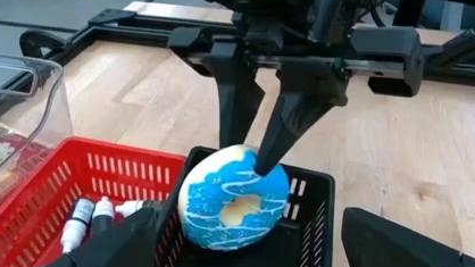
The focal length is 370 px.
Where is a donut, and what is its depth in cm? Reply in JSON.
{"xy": [232, 201], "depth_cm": 25.3}
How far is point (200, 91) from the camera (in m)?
0.468
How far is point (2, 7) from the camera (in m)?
3.120
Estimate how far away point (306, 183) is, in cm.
28.3
